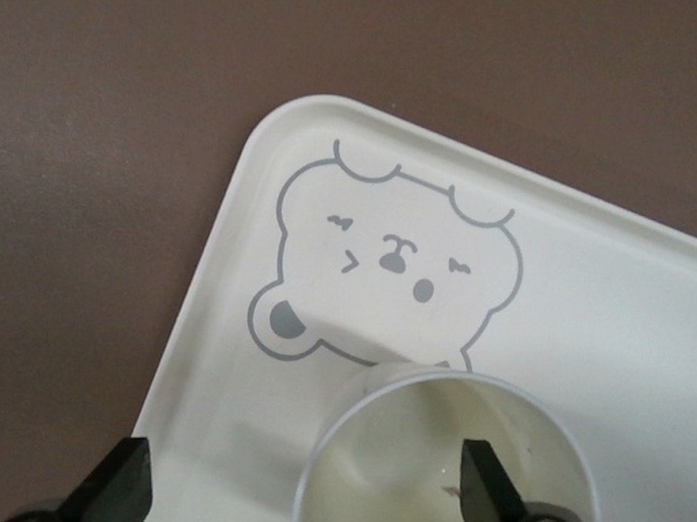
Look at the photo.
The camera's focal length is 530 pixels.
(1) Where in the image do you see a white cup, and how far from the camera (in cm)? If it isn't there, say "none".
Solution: 444,481, 21 centimetres
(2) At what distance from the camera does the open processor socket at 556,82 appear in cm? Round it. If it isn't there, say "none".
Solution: none
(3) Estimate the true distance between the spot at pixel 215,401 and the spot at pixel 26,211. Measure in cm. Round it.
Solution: 11
